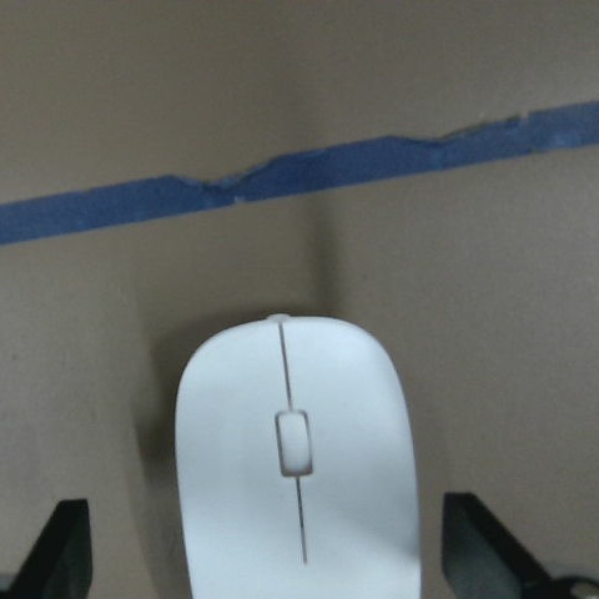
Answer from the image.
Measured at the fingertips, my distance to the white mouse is 33mm.
